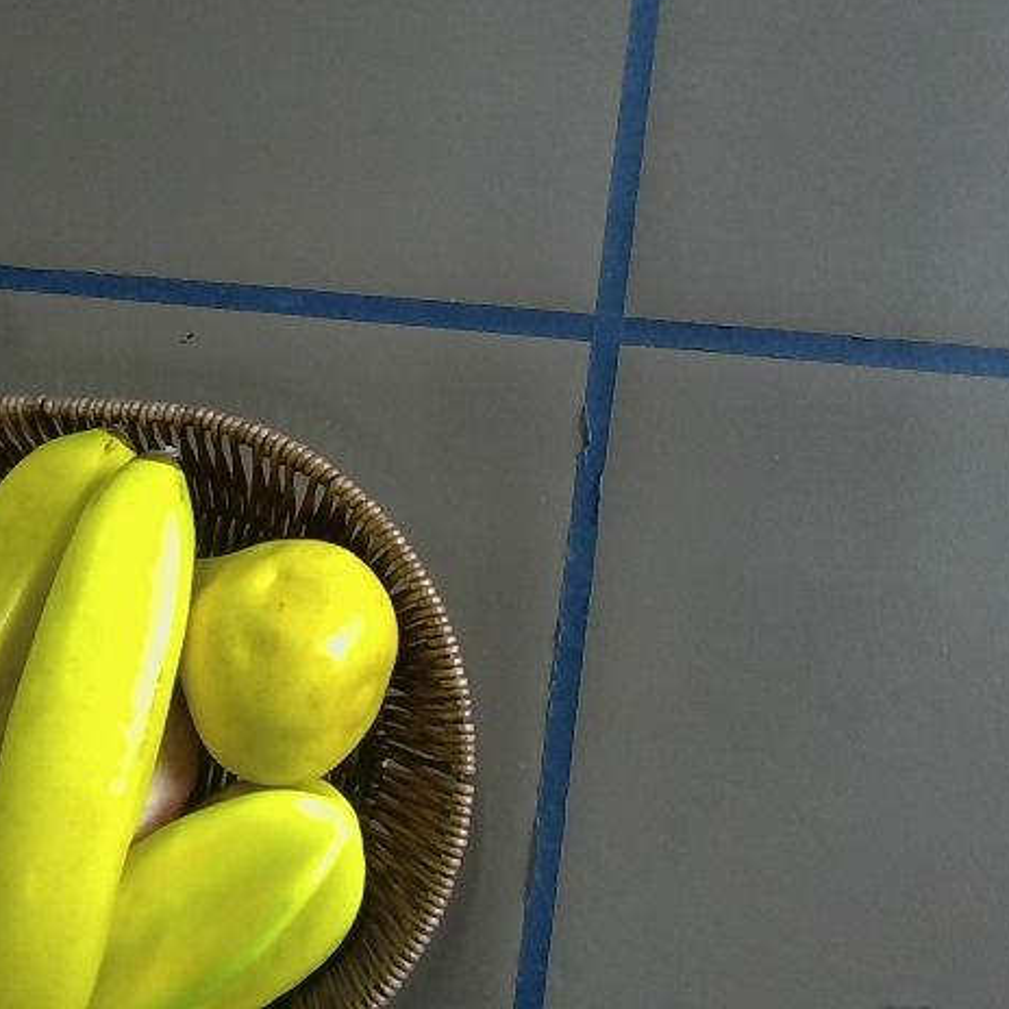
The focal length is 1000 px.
Work out how far the banana near x=85, y=725 is from the camera's viewpoint. Use centimeters.
27 centimeters.
Between the stubby yellow fruit near x=288, y=655 and the basket near x=259, y=486, which is further from where the shot was taken?
The basket.
how wide would u say the stubby yellow fruit near x=288, y=655 is
Use centimeters.
6 centimeters.
